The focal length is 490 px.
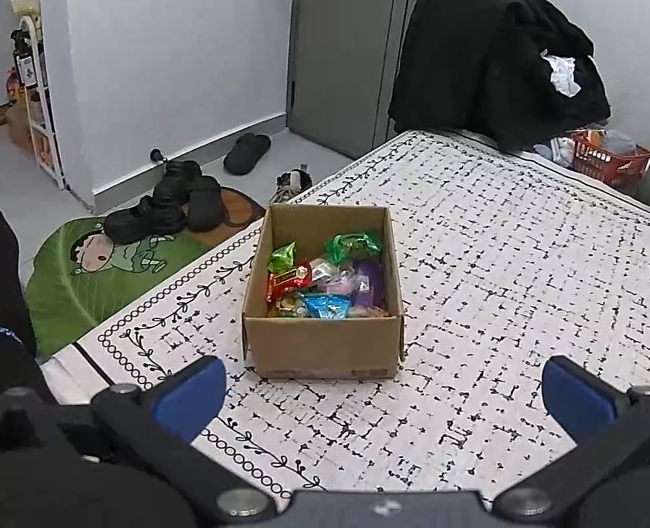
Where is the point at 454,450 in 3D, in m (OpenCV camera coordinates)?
(0.121, 0.182, 0.433)

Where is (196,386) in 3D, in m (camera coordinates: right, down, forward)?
(-0.034, 0.032, 0.122)

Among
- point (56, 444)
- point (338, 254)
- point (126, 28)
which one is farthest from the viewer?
point (126, 28)

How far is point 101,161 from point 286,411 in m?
1.26

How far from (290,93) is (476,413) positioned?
5.722ft

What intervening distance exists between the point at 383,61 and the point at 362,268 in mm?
1224

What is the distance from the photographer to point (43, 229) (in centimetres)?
139.6

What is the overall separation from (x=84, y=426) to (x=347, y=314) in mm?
430

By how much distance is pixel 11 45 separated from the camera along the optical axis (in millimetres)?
1880

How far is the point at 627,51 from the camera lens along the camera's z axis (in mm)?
1010

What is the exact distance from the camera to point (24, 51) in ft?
4.24

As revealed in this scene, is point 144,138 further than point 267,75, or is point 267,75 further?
point 267,75

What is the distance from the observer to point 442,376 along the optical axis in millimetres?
503

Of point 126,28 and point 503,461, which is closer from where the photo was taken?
point 503,461

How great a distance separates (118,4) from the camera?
3.898 feet

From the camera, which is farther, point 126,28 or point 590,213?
point 126,28

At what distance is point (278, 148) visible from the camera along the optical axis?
1.90 metres

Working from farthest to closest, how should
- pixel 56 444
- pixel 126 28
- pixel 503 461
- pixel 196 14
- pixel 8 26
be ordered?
pixel 8 26
pixel 196 14
pixel 126 28
pixel 503 461
pixel 56 444

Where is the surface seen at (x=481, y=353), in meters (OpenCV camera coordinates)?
(0.178, 0.105, 0.529)

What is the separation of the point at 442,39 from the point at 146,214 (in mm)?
948

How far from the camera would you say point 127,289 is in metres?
1.22

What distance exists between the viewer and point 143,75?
1.39 meters

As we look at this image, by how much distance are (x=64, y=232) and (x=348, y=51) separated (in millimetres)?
1171
